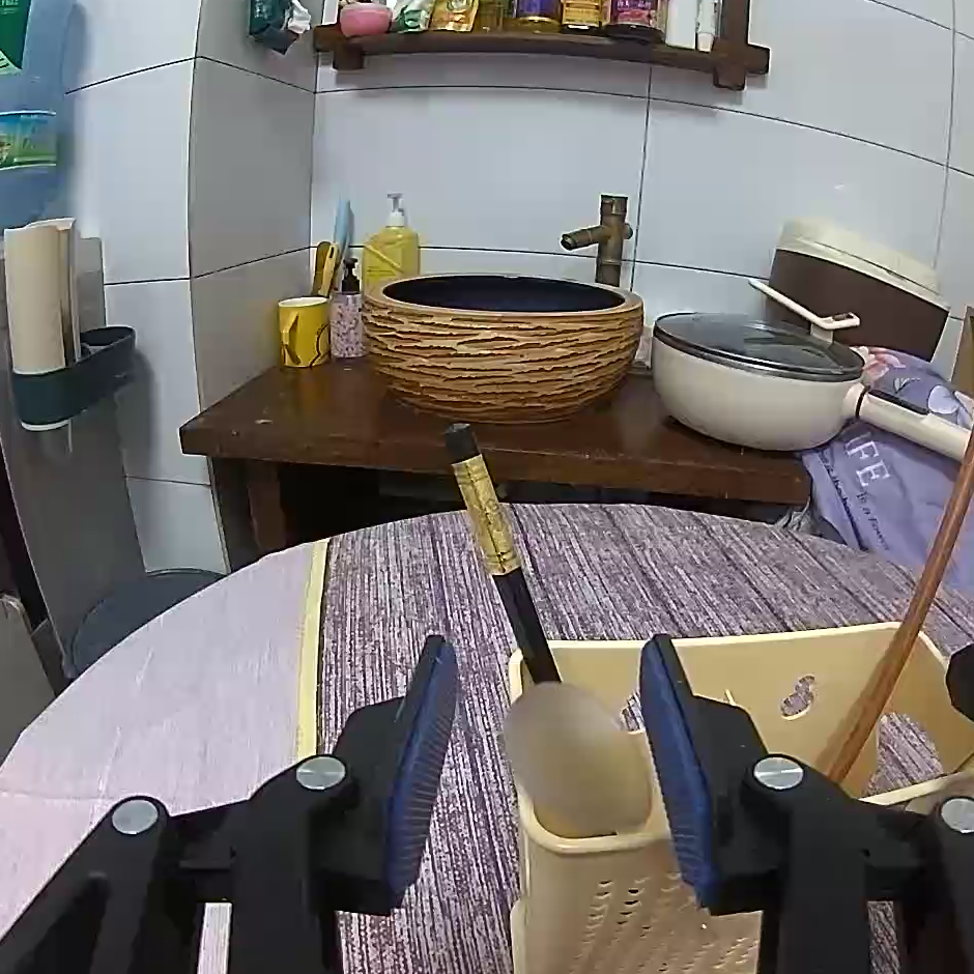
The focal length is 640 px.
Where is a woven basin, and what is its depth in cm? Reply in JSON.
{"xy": [505, 343], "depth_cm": 69.9}
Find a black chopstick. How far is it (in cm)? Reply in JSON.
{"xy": [499, 566], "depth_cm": 17.1}
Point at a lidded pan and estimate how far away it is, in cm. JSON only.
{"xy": [764, 384], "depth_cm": 68.5}
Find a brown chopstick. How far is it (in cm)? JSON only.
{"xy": [929, 586], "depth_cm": 18.9}
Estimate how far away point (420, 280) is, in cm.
93.9
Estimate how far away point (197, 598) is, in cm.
41.5
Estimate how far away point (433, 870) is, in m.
0.25
